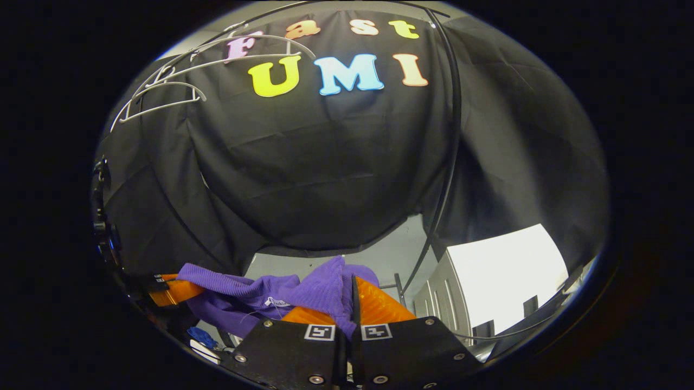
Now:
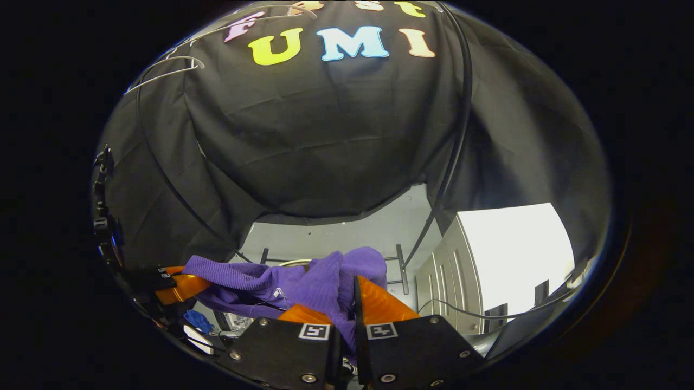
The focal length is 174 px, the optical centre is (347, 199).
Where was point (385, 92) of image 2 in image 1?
[380, 129]
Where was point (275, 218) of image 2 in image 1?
[276, 250]
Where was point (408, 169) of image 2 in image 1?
[404, 202]
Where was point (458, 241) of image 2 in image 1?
[448, 272]
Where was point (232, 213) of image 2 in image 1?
[235, 244]
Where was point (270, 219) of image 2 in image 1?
[272, 250]
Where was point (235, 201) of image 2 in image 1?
[237, 232]
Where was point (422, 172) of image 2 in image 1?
[418, 203]
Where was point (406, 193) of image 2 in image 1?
[403, 225]
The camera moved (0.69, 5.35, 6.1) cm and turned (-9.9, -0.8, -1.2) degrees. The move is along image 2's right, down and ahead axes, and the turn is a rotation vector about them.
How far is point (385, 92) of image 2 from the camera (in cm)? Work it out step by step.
Same point in image 1: (380, 129)
Lens distortion: too large to triangulate
Depth: about 77.1 cm
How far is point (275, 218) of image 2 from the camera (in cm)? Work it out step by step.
Same point in image 1: (276, 250)
Lens distortion: too large to triangulate
Depth: about 129.8 cm
